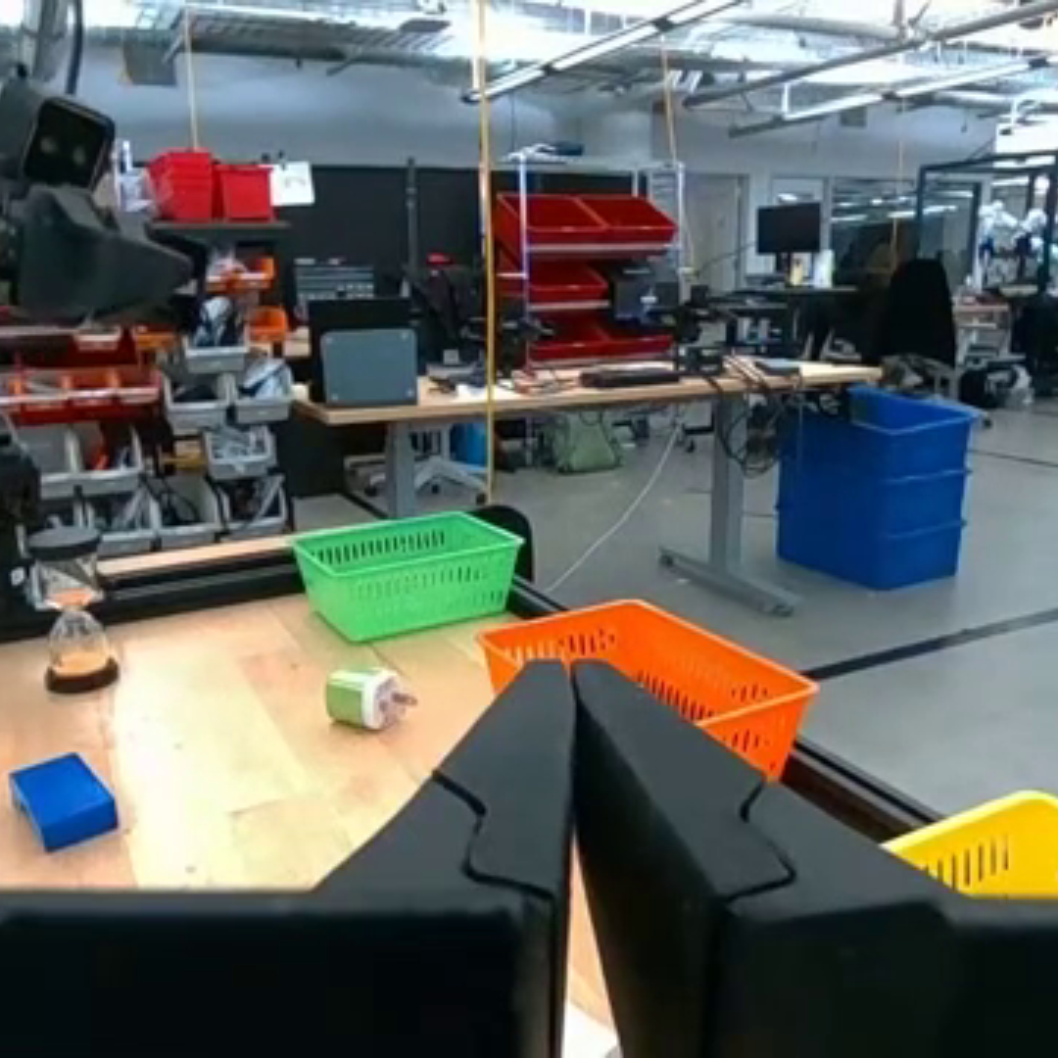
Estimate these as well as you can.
### Thinking about the actual objects, which is larger, the dark blue block at 60,792 or the green tray at 404,574?
The green tray

### Please say which way the dark blue block at 60,792 must be moved horizontally for it to be centred in this photo.
Right

### Which way, left or right, should the green tray at 404,574 be dragged across the image to reach the dark blue block at 60,792?
Left

